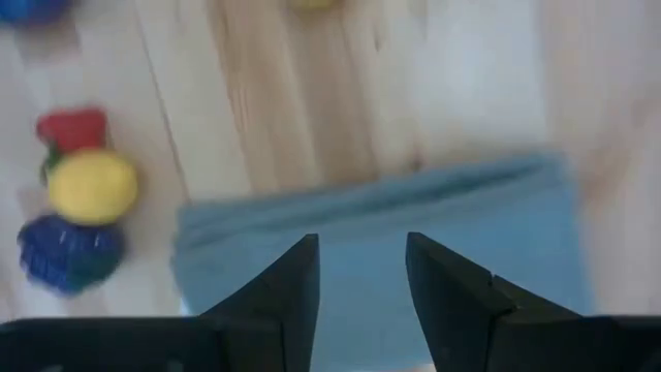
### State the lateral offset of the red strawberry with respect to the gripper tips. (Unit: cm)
Left 17.1cm

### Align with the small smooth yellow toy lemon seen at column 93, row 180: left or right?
Left

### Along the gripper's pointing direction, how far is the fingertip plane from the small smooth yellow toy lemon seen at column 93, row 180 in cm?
8.5cm

